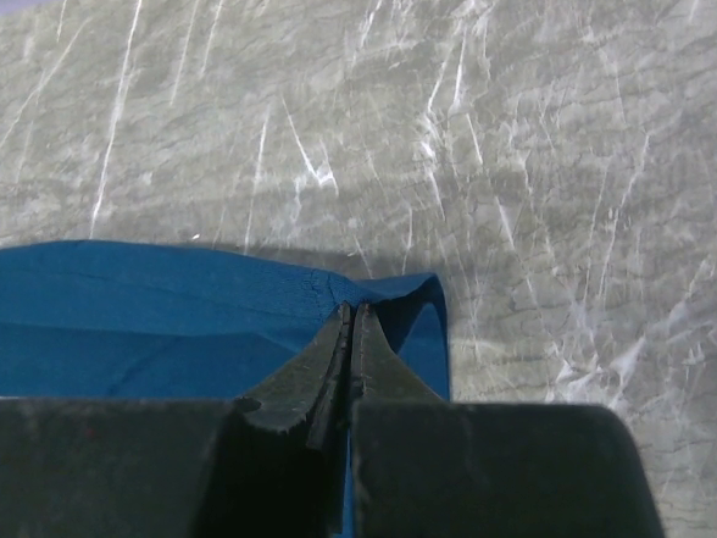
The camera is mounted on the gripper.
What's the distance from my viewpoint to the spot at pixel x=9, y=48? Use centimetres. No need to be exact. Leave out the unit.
34

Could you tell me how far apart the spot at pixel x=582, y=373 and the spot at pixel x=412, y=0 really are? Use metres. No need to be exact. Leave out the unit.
0.20

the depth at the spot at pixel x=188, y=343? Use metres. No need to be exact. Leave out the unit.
0.27

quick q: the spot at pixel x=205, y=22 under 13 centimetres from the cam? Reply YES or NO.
NO

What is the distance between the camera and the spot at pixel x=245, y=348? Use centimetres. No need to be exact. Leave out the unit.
26

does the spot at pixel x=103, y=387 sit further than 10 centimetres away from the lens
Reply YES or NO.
YES

